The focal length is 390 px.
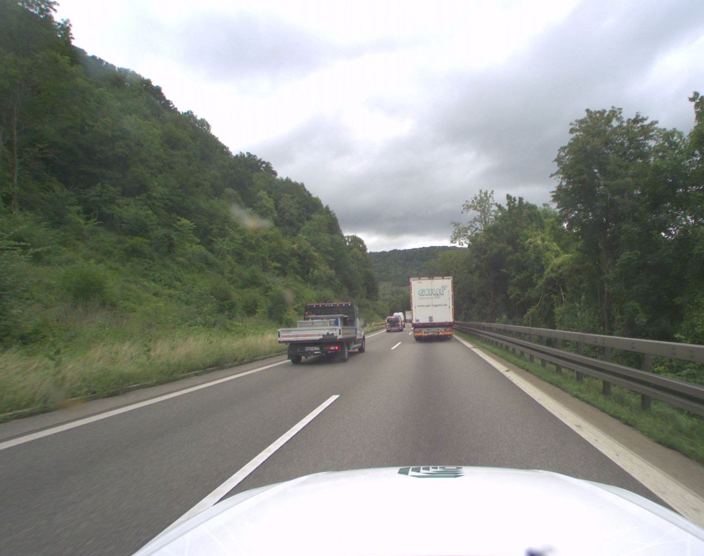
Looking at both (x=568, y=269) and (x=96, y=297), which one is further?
(x=96, y=297)

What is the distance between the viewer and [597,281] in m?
18.8

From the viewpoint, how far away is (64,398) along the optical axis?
27.8 feet

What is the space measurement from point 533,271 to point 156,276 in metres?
48.7

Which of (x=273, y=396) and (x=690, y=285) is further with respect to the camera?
(x=690, y=285)

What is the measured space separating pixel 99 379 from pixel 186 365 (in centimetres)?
301

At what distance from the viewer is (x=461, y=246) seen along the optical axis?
56356 millimetres

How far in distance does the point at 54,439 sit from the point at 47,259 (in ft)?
128

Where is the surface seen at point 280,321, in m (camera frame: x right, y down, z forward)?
(-5.33, 3.53, 33.05)

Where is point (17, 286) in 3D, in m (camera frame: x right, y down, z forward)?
(-10.02, 0.37, 14.38)

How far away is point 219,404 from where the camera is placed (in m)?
7.80

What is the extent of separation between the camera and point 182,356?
12.5 m

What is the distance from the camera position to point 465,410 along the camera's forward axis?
6.05 metres

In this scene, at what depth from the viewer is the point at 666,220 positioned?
12.9 metres

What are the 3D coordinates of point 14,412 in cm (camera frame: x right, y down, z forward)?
(-547, 226, 758)

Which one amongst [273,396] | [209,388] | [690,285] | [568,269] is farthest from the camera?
[568,269]

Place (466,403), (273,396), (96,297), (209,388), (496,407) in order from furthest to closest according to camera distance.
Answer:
(96,297) → (209,388) → (273,396) → (466,403) → (496,407)

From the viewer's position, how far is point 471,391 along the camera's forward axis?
758cm

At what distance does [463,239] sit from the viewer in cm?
5490

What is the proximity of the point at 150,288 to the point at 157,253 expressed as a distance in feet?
58.3

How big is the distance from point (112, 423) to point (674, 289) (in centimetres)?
1890

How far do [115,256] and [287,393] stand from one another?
183 feet

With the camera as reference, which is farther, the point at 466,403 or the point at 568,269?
the point at 568,269
